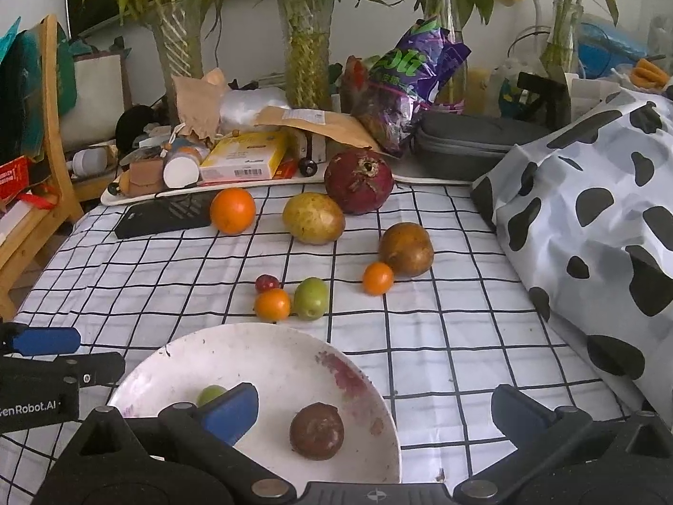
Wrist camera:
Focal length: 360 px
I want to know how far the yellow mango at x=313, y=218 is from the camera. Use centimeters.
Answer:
32.8 centimeters
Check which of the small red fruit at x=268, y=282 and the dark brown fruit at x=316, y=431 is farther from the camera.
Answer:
the small red fruit
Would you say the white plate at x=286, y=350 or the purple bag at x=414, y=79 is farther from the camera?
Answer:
the purple bag
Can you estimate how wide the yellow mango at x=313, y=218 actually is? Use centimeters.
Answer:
6.1 centimeters
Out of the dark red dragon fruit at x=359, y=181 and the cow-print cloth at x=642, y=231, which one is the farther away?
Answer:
the dark red dragon fruit
